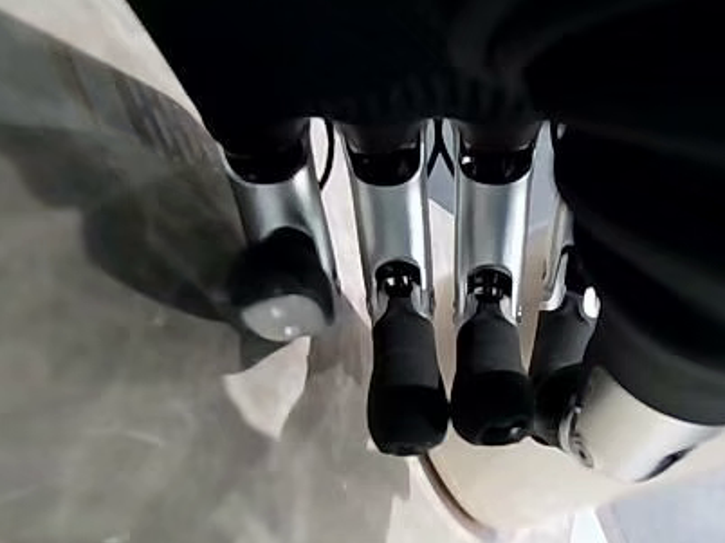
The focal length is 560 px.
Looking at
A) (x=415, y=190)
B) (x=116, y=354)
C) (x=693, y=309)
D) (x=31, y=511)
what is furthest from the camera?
(x=415, y=190)

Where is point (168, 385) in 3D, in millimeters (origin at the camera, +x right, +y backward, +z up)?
(-36, -112, -22)

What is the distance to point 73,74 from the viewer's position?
13.7 cm

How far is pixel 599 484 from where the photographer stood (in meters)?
0.16

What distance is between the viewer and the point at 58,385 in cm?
9.5

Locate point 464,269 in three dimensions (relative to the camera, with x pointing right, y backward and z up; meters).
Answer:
(0.025, -0.138, 0.001)

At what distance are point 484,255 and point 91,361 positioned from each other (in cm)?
8.3

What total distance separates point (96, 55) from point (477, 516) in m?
0.17

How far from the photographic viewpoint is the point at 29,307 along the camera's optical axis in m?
0.10

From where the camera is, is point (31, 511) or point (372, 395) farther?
point (372, 395)

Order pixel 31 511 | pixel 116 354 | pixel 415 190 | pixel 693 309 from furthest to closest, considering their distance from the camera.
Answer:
pixel 415 190
pixel 116 354
pixel 31 511
pixel 693 309

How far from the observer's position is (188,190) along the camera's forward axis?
0.15 metres

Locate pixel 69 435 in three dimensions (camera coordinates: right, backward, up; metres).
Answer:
(-0.044, -0.092, -0.026)

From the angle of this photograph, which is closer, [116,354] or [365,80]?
[365,80]

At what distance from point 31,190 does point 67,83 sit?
0.03 m

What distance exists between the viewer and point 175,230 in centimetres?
13.8

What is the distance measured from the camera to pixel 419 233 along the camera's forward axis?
0.14 meters

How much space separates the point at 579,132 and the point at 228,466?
90mm

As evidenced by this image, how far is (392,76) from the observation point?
84 mm

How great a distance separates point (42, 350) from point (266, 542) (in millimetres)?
53

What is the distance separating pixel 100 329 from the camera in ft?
0.35

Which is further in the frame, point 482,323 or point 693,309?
point 482,323
